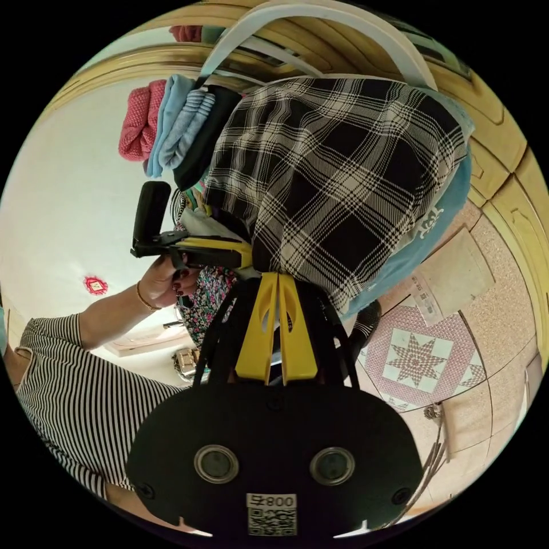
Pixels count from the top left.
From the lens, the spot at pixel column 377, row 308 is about 0.623 m away.
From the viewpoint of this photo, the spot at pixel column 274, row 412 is 0.042 m away.
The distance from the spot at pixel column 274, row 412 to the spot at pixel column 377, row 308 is 0.753 m.
